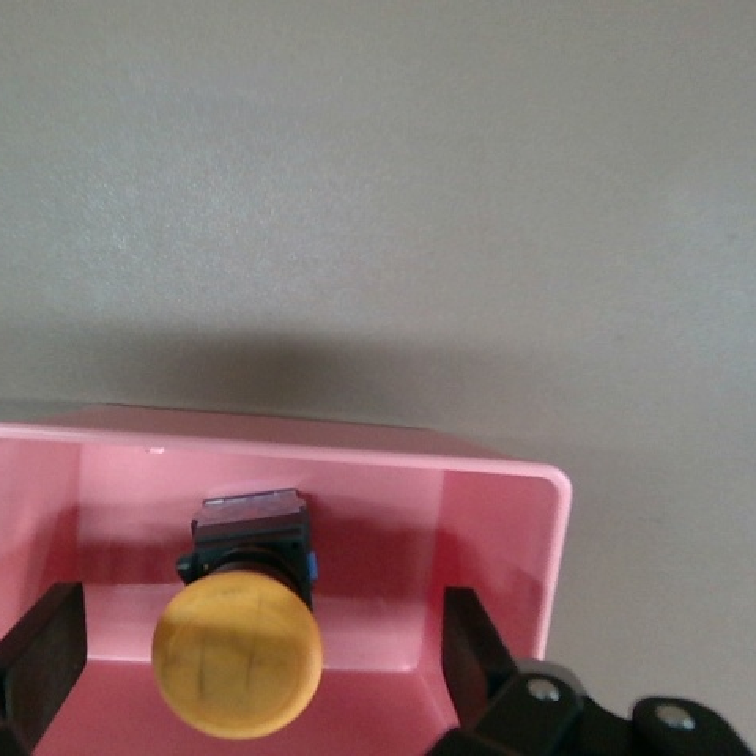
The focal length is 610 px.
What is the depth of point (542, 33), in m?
0.203
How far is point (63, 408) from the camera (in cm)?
20.4
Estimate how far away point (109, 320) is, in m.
0.201
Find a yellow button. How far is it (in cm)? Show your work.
Location: (237, 646)
Edge pixels: (153, 654), (322, 654)
Span in pixels = 322 − 153 = 169 px
True span ≈ 3.7 cm
Depth = focal length × true span / span in pixels = 610 × 3.7 / 169 = 13.4 cm
